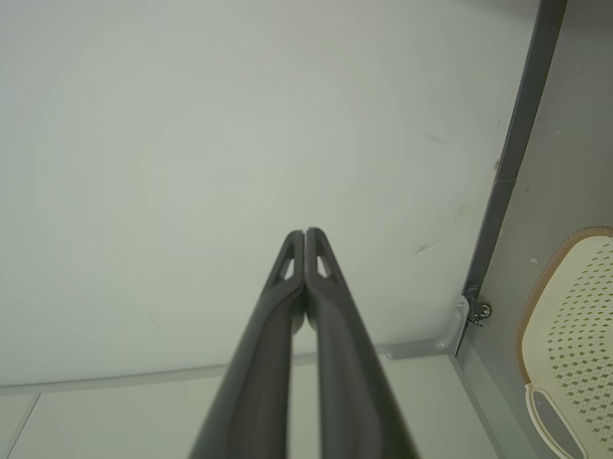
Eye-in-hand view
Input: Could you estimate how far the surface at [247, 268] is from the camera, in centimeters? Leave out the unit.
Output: 68.1
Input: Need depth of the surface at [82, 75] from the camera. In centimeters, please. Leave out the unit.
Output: 43.9
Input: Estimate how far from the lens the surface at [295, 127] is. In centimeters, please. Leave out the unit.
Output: 52.9
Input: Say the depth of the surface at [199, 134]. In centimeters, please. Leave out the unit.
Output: 51.3
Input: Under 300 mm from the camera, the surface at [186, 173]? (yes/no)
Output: No
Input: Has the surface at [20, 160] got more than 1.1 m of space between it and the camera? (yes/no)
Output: No
